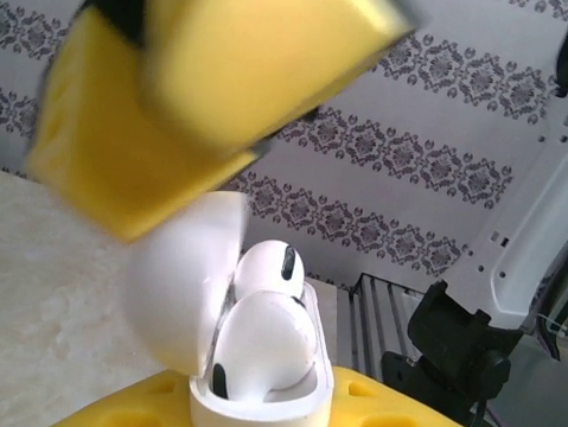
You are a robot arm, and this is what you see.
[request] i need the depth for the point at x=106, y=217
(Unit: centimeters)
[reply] 7.9 centimeters
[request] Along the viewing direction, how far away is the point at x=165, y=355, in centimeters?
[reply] 6.5 centimeters
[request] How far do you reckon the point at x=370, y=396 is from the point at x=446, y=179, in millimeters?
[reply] 680 millimeters
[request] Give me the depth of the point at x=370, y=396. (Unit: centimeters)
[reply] 7.8 centimeters
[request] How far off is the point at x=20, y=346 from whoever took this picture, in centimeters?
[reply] 40.0 centimeters
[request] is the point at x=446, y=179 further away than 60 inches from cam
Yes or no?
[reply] no
